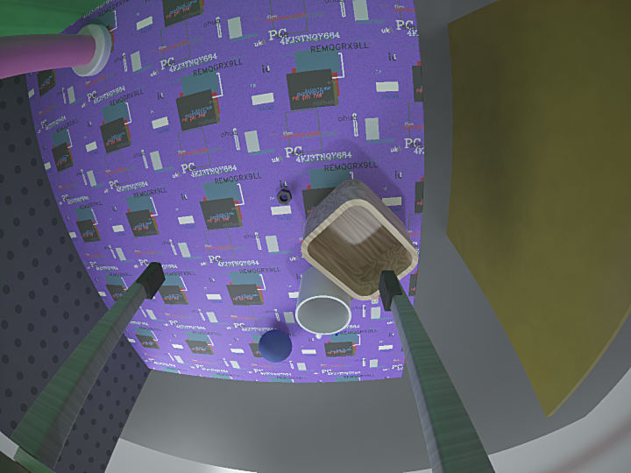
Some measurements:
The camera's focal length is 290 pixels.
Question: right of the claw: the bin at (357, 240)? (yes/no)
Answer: Yes.

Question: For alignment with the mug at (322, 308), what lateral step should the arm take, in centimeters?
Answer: Right by 3.5 cm.

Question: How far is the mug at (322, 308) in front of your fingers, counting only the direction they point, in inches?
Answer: 10.3 in.

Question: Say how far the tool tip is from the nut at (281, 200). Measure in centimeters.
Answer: 28.7 cm.

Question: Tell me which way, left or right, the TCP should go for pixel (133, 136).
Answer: Left.

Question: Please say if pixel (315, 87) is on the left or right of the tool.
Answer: Right.

